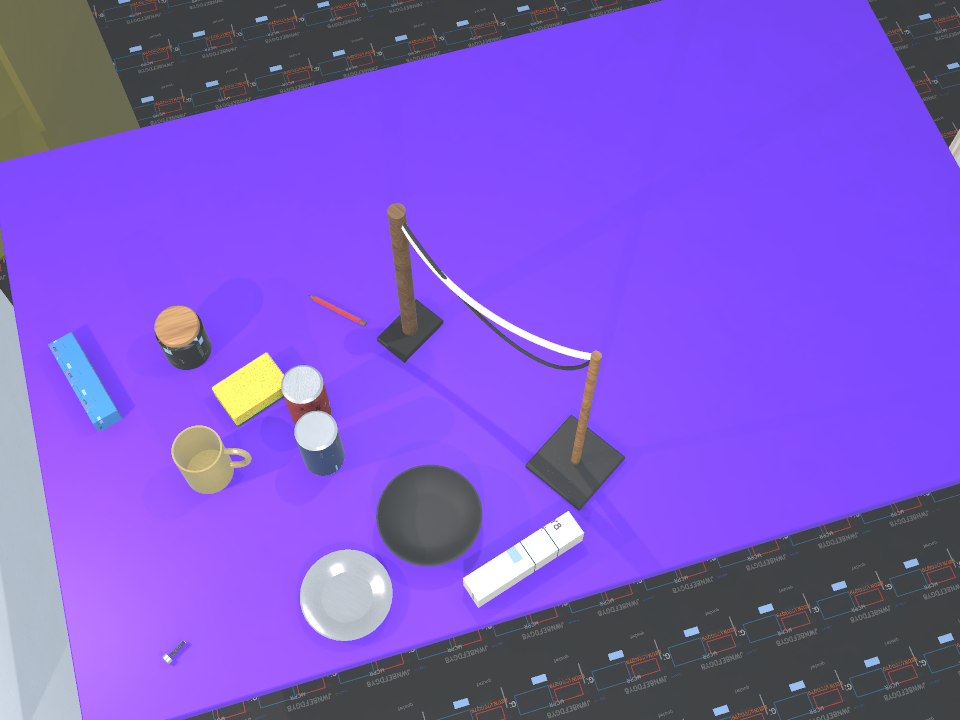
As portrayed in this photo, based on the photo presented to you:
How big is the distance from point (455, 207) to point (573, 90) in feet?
1.097

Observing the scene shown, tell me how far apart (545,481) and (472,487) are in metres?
0.122

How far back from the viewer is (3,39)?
2155mm

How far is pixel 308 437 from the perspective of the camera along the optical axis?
1904 mm

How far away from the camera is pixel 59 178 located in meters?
2.244

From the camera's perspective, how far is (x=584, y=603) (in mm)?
2731

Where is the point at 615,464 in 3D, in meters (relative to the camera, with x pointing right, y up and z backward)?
(0.217, -0.167, -1.999)

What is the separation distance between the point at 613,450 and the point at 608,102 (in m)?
0.693

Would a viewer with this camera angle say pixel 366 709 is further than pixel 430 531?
Yes

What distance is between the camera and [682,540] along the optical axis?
196.2 centimetres

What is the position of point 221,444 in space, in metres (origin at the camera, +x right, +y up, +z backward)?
(-0.397, -0.130, -1.922)

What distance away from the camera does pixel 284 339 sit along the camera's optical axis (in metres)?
2.109

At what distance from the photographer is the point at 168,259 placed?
217.4 centimetres

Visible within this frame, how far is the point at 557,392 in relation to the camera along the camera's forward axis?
6.786 feet

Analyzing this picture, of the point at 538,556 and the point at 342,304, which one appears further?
the point at 342,304

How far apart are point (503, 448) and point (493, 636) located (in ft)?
2.666

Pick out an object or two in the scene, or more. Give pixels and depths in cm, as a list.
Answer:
- pencil [339, 310]: 212.3 cm
- box [523, 559]: 190.4 cm

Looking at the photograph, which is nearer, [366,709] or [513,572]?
[513,572]
